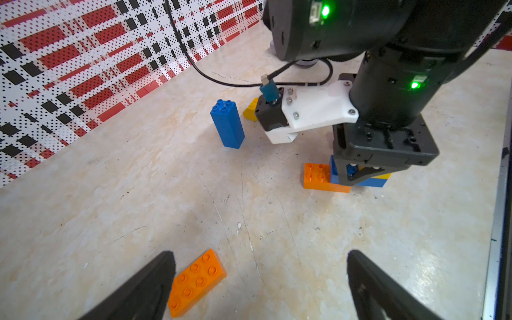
Move the jaws to point at the lego at <203, 275>: how far each way?
Answer:
Left: 0.063 m and down: 0.115 m
What depth would a depth sensor at the camera report for the lego at <203, 275>?
Answer:
0.204 m
Could you work out how far sideways the hand has to go to line up with the orange brick at <317, 176>?
Answer:
Right: 0.083 m
How much approach distance remains between the fingertips and the orange brick at <317, 176>?
Answer:
0.155 m
